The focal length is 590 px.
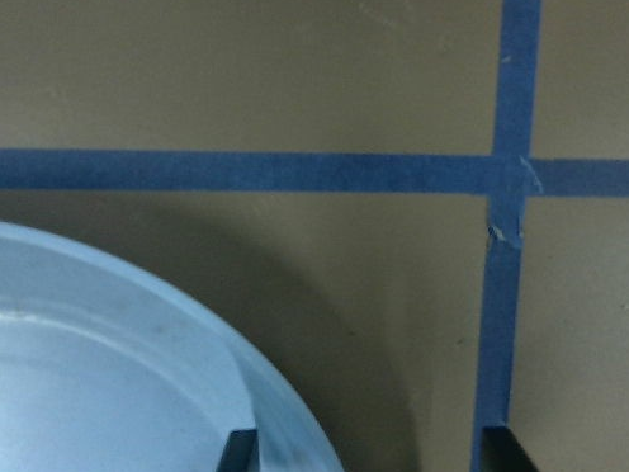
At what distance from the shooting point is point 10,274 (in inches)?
5.48

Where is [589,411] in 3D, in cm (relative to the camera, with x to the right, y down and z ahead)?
(7.8, 5.0, 16.4)

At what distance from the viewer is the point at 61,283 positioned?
140mm

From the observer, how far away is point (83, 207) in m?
0.149

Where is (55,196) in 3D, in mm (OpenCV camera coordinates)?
(-65, -10, 148)

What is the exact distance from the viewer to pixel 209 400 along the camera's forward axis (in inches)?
6.01

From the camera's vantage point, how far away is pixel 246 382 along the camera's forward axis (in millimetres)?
145

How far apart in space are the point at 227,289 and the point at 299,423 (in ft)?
0.126

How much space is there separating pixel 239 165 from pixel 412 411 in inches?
3.23

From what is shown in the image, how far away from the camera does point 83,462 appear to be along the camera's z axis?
158 mm

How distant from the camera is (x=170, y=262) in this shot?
152mm

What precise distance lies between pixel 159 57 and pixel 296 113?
3.6 centimetres

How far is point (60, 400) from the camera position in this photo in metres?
0.155

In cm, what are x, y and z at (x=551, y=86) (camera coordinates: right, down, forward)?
(6.0, -3.8, 14.8)

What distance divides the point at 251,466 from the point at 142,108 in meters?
0.090

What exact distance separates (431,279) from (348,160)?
0.127 ft

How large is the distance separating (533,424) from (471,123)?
0.086 meters

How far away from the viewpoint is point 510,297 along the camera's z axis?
0.515ft
